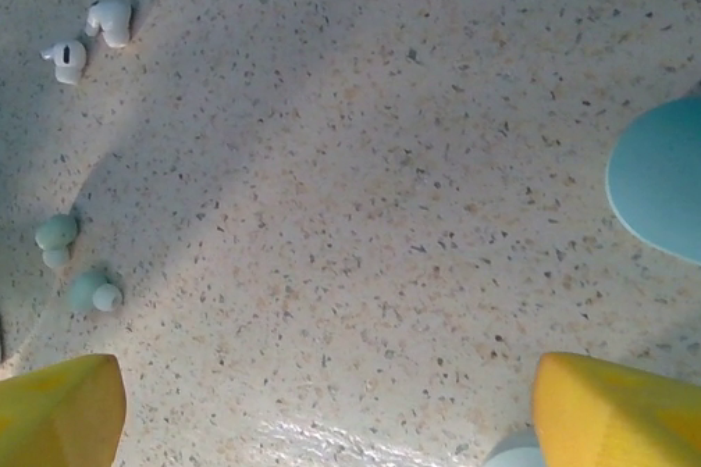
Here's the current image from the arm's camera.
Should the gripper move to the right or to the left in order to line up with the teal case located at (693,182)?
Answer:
right
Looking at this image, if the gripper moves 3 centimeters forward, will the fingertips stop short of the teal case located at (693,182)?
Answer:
yes
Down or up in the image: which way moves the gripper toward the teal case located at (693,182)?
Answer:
up
